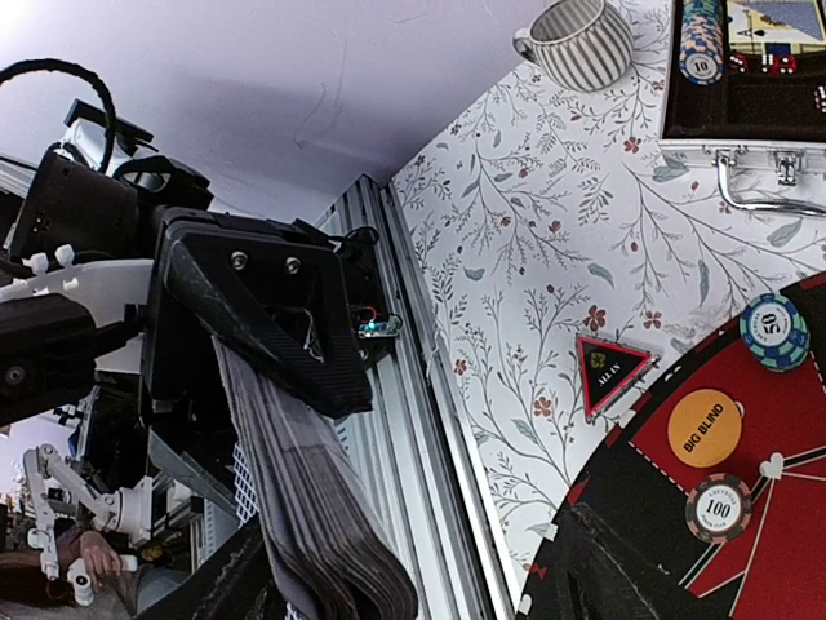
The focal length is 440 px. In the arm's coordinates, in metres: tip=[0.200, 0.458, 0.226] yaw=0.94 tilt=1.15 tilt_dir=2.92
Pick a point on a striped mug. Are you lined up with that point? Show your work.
Striped mug: at (581, 41)
Going straight down, the gripper lands at: (420, 533)
Error right in the image ≈ 0.082 m
Error up in the image ≈ 0.367 m
Image right, in the arm's axes = (cos(yaw), sin(yaw)) = (cos(0.94), sin(0.94)) = (0.590, 0.808)
Image up, in the arm's axes = (-sin(yaw), cos(yaw)) = (-0.808, 0.590)
Move = error right * image right + error up * image up = 0.082 * (0.590, 0.808) + 0.367 * (-0.808, 0.590) = (-0.248, 0.283) m
New position = tip + move = (0.200, 0.458) + (-0.248, 0.283) = (-0.048, 0.741) m
Length of the move = sqrt((-0.248)^2 + 0.283^2) = 0.376 m
Lined up (within 0.02 m)? 0.376 >= 0.02, so no
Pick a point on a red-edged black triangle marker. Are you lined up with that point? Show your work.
Red-edged black triangle marker: at (609, 364)
Going straight down, the gripper lands at: (420, 533)
Error right in the image ≈ -0.005 m (as if seen from straight overhead; perspective puts the point's pixel right of the landing spot)
Error up in the image ≈ 0.107 m
Image right, in the arm's axes = (cos(yaw), sin(yaw)) = (cos(0.94), sin(0.94)) = (0.590, 0.808)
Image up, in the arm's axes = (-sin(yaw), cos(yaw)) = (-0.808, 0.590)
Move = error right * image right + error up * image up = -0.005 * (0.590, 0.808) + 0.107 * (-0.808, 0.590) = (-0.089, 0.059) m
New position = tip + move = (0.200, 0.458) + (-0.089, 0.059) = (0.111, 0.517) m
Length of the move = sqrt((-0.089)^2 + 0.059^2) = 0.107 m
Lined up (within 0.02 m)? 0.107 >= 0.02, so no
